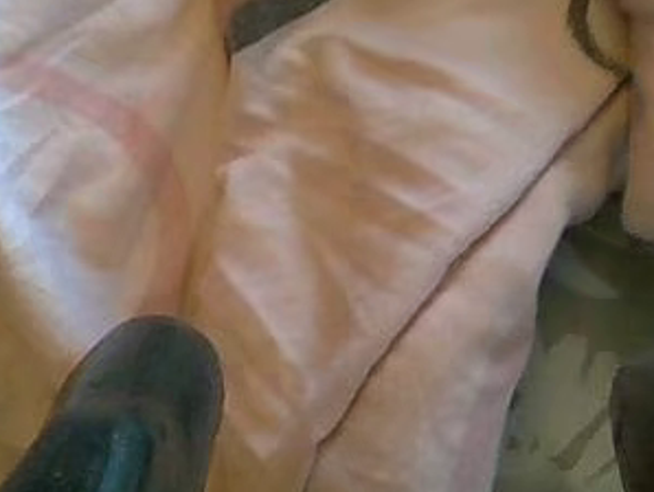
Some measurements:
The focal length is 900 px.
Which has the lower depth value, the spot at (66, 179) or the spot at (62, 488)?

the spot at (62, 488)

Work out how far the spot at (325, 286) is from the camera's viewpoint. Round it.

approximately 19 centimeters

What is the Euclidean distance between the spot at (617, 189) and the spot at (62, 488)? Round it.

approximately 15 centimeters

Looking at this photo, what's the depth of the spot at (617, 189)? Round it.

approximately 19 centimeters

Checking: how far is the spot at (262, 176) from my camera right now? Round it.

approximately 21 centimeters

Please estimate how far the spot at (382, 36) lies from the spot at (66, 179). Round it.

approximately 8 centimeters

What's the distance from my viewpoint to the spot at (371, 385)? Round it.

approximately 18 centimeters

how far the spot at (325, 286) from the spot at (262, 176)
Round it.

approximately 3 centimeters

